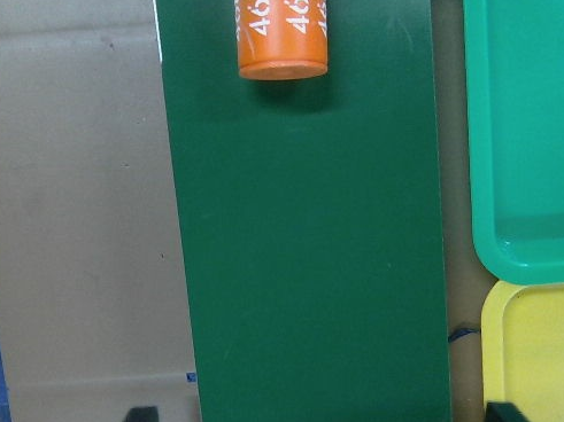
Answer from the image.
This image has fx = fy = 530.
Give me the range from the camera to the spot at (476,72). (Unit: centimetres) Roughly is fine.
approximately 33 cm
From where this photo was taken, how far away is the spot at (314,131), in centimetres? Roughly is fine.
approximately 29 cm
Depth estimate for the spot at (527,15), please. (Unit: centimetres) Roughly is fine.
approximately 35 cm
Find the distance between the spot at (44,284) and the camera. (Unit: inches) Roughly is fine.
approximately 15 in
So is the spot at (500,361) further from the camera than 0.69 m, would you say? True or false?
false
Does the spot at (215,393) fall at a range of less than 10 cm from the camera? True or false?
false
